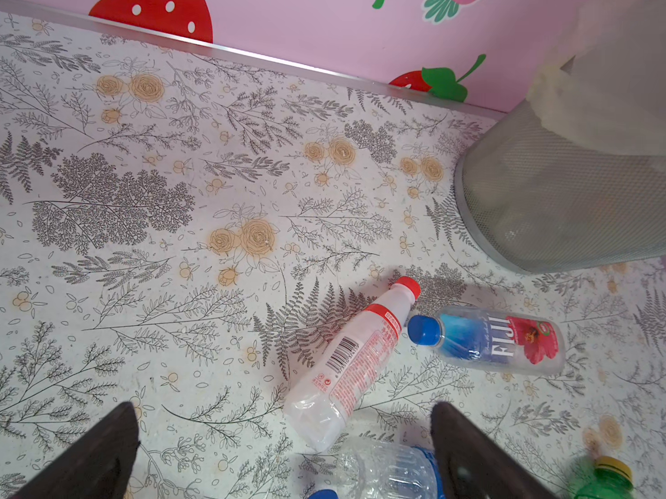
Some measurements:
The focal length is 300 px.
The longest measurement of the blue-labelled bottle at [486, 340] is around 0.18m.
